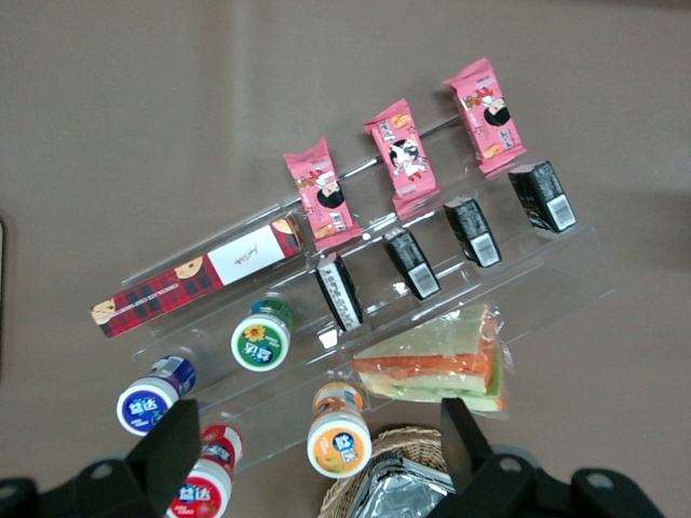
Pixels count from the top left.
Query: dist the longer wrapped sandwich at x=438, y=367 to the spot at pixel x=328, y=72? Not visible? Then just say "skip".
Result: 39.2 centimeters.
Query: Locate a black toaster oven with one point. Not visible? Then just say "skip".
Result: skip
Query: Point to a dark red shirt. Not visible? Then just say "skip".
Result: skip
